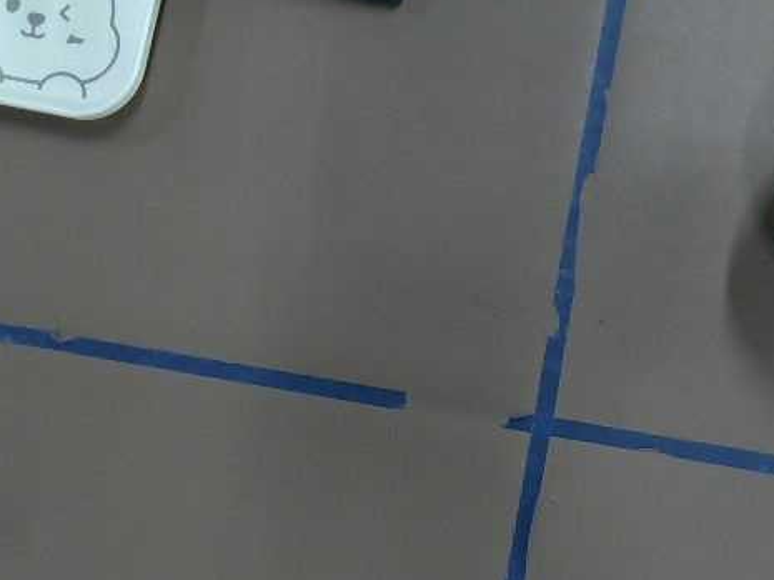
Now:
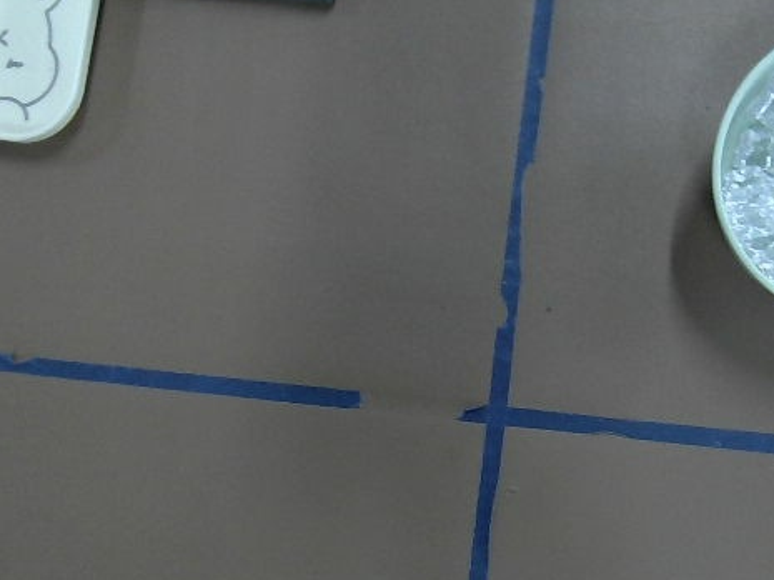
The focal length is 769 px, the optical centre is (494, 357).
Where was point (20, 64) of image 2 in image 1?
[81, 40]
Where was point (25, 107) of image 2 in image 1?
[84, 84]
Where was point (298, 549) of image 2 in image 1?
[333, 547]
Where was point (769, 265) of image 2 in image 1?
out of view
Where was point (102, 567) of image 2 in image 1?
[132, 553]
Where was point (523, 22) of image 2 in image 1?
[592, 32]
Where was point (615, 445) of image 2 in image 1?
[659, 463]
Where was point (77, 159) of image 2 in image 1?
[132, 140]
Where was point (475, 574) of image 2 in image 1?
out of view
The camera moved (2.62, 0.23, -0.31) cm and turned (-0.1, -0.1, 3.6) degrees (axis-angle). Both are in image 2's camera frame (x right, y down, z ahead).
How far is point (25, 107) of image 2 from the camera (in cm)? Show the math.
In image 1: (84, 84)
Lens distortion: small
With the camera's turn undone = (84, 84) rotated by (0.1, 0.1, -3.6) degrees = (69, 109)
Parallax in x = 69 - 25 = 44 px
Pixels from centre = 69 - 494 = -425 px
Depth = (focal length * move right - pixels from centre * move ahead) / parallax = (769 * 2.62 - (-425) * (-0.31)) / 44 = (2014.78 - 131.75) / 44 = 1883.03 / 44 = 42.8 cm
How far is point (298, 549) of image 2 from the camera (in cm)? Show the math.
In image 1: (333, 547)
Lens distortion: small
With the camera's turn undone = (333, 547) rotated by (0.1, 0.1, -3.6) degrees = (347, 555)
Parallax in x = 347 - 298 = 49 px
Pixels from centre = 347 - 494 = -147 px
Depth = (focal length * move right - pixels from centre * move ahead) / parallax = (769 * 2.62 - (-147) * (-0.31)) / 49 = (2014.78 - 45.57) / 49 = 1969.21 / 49 = 40.2 cm
